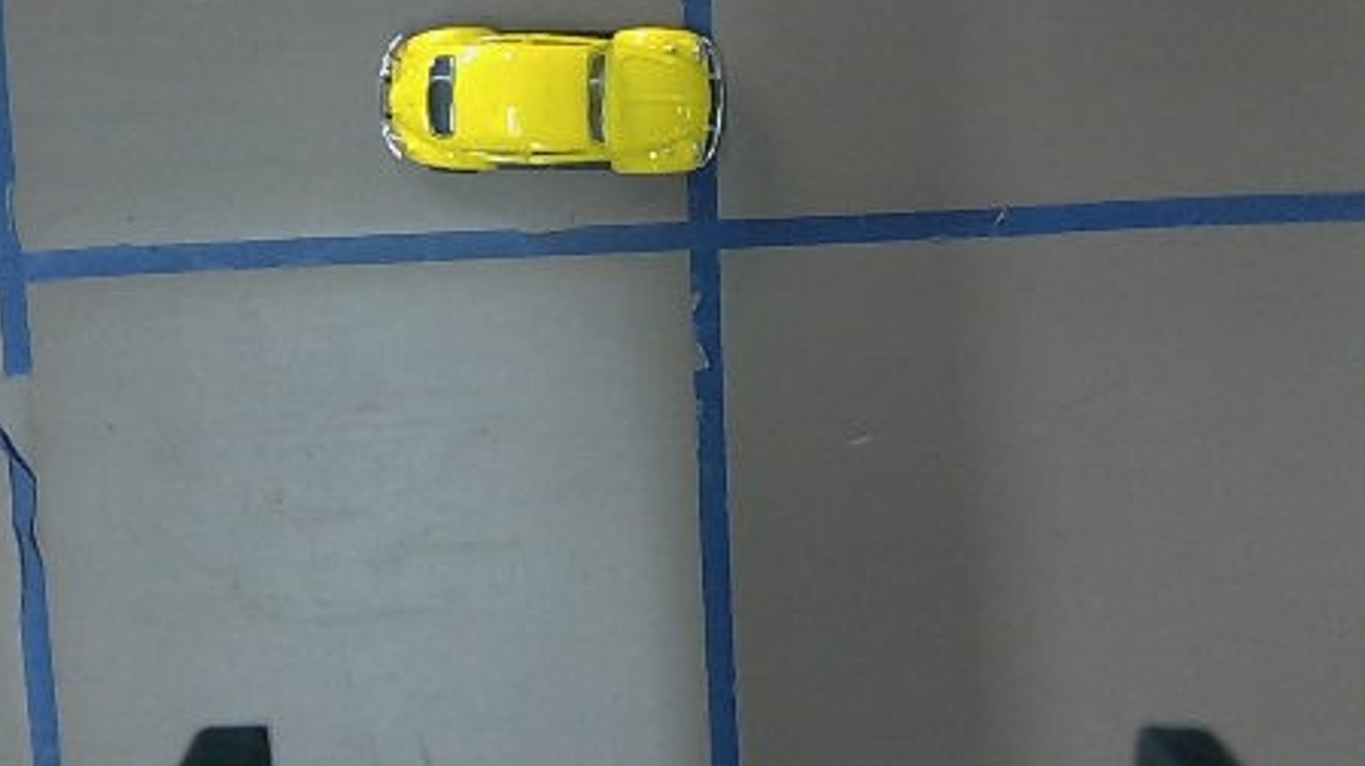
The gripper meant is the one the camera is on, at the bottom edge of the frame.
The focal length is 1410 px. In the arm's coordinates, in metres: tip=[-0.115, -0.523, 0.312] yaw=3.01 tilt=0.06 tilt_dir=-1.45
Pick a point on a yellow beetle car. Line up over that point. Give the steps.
Yellow beetle car: pixel (475, 98)
Spot straight below the gripper: (642, 370)
Error right in the image: about -0.052 m
Error up in the image: about 0.092 m
Image right, in the arm's axes = (cos(yaw), sin(yaw)) = (cos(3.01), sin(3.01)) = (-0.991, 0.131)
Image up, in the arm's axes = (-sin(yaw), cos(yaw)) = (-0.131, -0.991)
Move = error right * image right + error up * image up = -0.052 * (-0.991, 0.131) + 0.092 * (-0.131, -0.991) = (0.039, -0.098) m
Target = tip + move = (-0.115, -0.523) + (0.039, -0.098) = (-0.076, -0.621) m
Distance to move = sqrt(0.039^2 + (-0.098)^2) = 0.105 m
Lined up before moving (within 0.02 m)? 0.105 >= 0.02, so no
